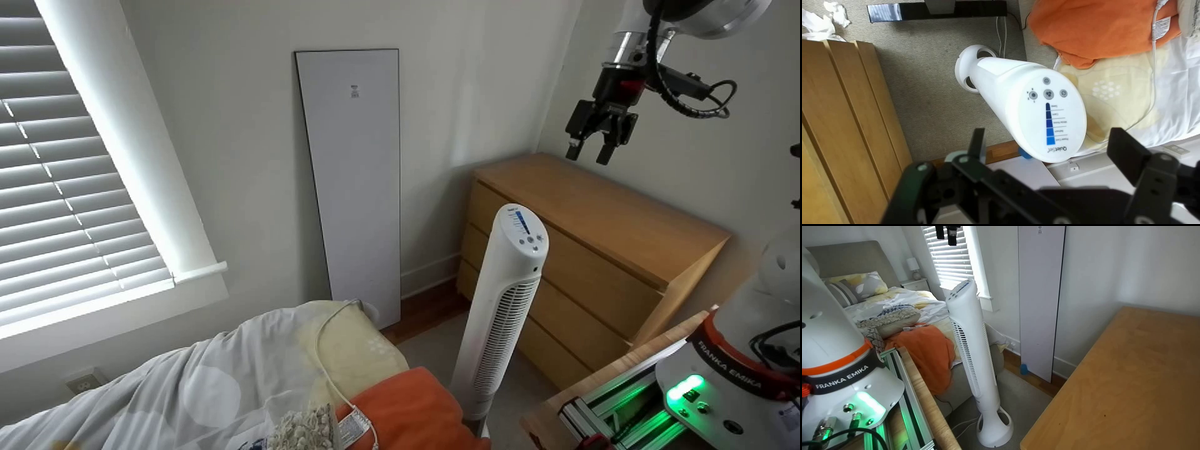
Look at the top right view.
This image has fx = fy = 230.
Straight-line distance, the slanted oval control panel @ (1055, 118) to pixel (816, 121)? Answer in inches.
21.1
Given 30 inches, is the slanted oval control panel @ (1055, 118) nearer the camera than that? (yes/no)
yes
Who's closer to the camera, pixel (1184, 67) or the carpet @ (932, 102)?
pixel (1184, 67)
